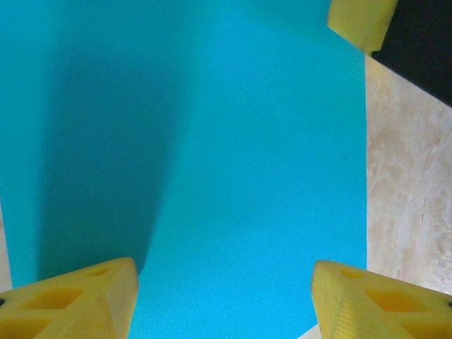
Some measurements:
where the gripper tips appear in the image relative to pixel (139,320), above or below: above
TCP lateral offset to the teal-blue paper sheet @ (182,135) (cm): 1.6 left
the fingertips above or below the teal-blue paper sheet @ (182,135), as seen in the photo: below
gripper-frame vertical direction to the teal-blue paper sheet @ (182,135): up
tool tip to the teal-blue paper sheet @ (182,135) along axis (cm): 3.1
